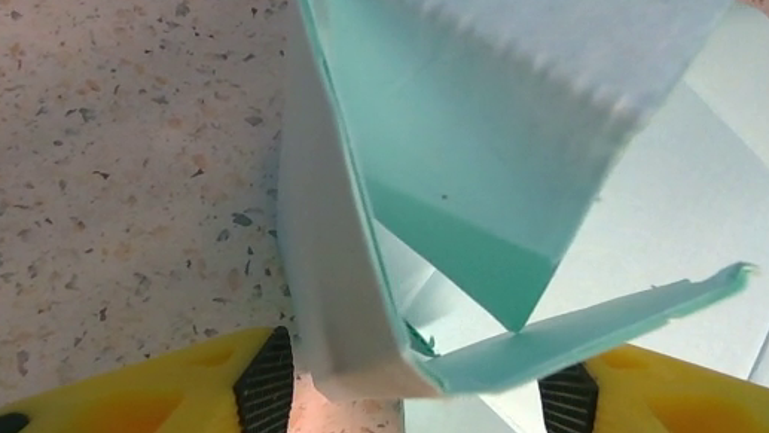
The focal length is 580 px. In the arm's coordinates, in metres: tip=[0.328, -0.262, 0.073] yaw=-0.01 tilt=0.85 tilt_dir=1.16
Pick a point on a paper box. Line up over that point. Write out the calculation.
Paper box: at (449, 229)
Spot straight below the gripper: (319, 344)
Offset right in the image ≈ -0.005 m, ignoring height (the point only appears right of the landing spot because of the viewpoint)
Offset up in the image ≈ 0.018 m
Image right, in the arm's axes = (cos(yaw), sin(yaw)) = (cos(-0.01), sin(-0.01)) = (1.000, -0.010)
Image up, in the arm's axes = (-sin(yaw), cos(yaw)) = (0.010, 1.000)
Move = offset right * image right + offset up * image up = -0.005 * (1.000, -0.010) + 0.018 * (0.010, 1.000) = (-0.005, 0.018) m
New position = tip + move = (0.328, -0.262) + (-0.005, 0.018) = (0.323, -0.244) m
Length of the move = sqrt((-0.005)^2 + 0.018^2) = 0.019 m
Lined up to begin with (within 0.02 m)? 0.019 < 0.02, so yes
